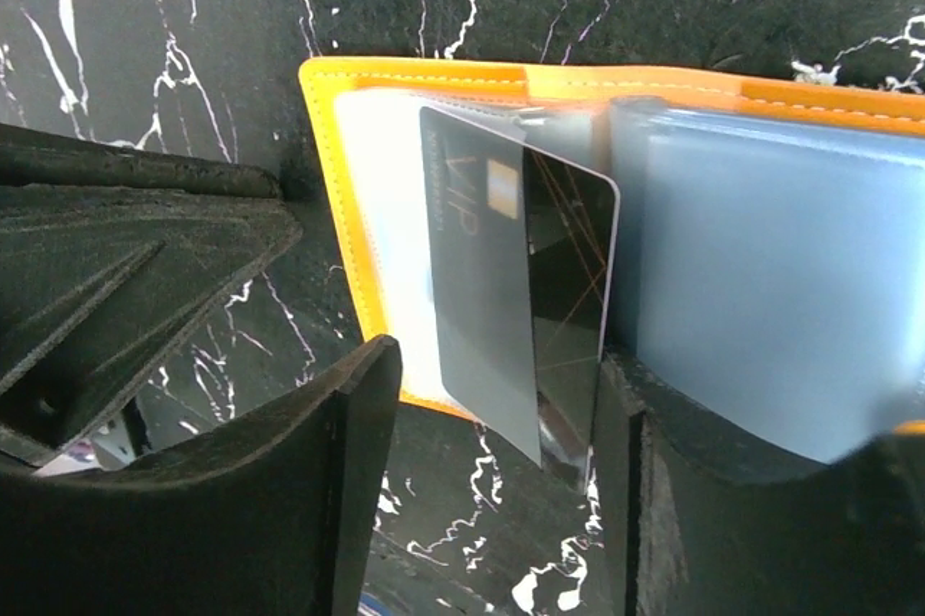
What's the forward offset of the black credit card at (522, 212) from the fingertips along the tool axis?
0.5 cm.
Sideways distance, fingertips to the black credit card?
0.8 cm right.
